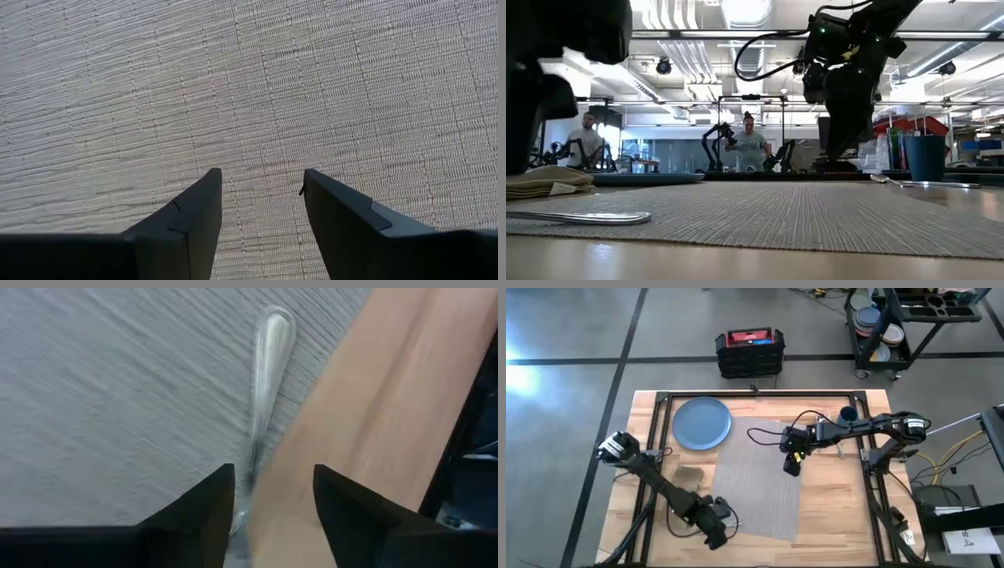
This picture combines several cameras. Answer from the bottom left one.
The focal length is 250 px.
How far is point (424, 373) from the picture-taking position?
6.57 inches

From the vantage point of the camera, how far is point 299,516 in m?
0.15

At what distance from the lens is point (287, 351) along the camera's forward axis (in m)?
0.14

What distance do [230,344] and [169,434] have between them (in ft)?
0.18

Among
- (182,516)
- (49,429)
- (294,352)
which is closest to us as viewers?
(182,516)

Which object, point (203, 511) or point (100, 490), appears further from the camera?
point (100, 490)

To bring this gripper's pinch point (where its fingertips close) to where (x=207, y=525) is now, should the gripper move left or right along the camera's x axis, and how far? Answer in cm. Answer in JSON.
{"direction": "left", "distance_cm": 2.0}

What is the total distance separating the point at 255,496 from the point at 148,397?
7.6 centimetres

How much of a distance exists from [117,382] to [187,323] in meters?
0.04

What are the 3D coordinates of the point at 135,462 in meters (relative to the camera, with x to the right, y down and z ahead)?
(-0.055, 0.015, 0.119)

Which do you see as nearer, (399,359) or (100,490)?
(100,490)

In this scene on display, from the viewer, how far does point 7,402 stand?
102 mm

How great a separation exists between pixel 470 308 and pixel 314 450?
0.15 m

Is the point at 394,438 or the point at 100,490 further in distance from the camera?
the point at 394,438

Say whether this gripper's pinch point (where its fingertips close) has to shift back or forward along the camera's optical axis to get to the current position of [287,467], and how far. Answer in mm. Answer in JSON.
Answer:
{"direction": "forward", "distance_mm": 34}

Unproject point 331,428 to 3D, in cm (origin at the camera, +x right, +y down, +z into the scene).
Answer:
(4.7, -0.2, 14.9)

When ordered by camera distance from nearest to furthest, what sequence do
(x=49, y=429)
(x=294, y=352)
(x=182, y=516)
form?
(x=182, y=516), (x=49, y=429), (x=294, y=352)

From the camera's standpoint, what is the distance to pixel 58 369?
0.11m

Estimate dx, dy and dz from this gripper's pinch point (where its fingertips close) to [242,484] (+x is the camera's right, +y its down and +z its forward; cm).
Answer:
(-1.4, 1.0, 2.7)

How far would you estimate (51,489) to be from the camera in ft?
0.36

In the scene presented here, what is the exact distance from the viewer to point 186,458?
0.13m

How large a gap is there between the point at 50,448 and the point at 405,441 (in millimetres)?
200

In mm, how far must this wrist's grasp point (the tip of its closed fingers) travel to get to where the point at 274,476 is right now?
33

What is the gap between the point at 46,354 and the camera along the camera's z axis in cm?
10.4

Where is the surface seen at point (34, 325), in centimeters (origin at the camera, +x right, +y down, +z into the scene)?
(-8.9, -4.3, 10.2)

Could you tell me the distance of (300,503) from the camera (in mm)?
149

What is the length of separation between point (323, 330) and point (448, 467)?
0.458ft
